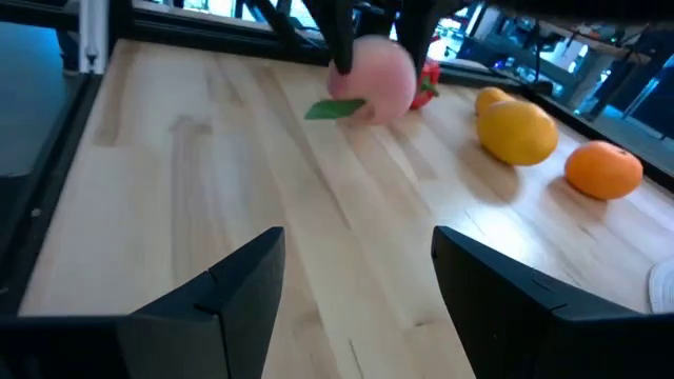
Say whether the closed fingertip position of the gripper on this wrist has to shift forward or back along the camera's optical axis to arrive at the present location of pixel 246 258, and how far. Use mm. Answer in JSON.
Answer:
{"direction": "back", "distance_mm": 27}

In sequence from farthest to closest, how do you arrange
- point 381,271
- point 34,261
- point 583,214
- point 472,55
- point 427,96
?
point 472,55 > point 427,96 > point 583,214 > point 381,271 > point 34,261

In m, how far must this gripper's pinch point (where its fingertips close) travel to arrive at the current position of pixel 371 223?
0.165

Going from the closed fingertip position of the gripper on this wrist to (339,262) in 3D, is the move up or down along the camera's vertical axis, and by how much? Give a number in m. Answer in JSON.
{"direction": "down", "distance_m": 0.030}

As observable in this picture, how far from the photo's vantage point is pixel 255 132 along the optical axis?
33.5 centimetres

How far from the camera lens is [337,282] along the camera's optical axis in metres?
0.219

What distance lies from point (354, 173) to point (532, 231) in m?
0.178

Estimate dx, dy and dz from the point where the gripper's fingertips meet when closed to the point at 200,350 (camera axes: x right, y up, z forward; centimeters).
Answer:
(-3.1, -0.6, -5.6)

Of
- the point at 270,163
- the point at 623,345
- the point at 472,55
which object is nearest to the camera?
the point at 623,345

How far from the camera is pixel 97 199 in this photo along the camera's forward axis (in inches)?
8.71

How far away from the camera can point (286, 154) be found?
1.048 feet

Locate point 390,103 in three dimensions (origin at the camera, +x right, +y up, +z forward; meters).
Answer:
(0.043, 0.069, 0.273)

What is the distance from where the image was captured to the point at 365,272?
0.232 metres

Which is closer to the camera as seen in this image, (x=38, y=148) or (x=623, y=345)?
(x=623, y=345)

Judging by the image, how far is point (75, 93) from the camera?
0.309 m

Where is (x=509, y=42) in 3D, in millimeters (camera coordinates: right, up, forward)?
(1678, 1432, 3305)

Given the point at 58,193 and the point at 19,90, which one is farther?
the point at 19,90

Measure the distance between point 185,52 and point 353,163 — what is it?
11.04 inches

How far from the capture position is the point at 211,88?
38.3 cm

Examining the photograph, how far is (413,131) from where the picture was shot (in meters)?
0.434

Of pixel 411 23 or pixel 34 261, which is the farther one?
pixel 411 23

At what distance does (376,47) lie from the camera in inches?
10.23

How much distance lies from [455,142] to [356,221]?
0.235 m

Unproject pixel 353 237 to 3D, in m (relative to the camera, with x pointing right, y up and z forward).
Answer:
(0.013, -0.035, 0.256)

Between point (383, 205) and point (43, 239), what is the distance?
0.230 meters

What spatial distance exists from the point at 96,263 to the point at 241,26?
0.431 m

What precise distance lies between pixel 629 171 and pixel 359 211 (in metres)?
0.338
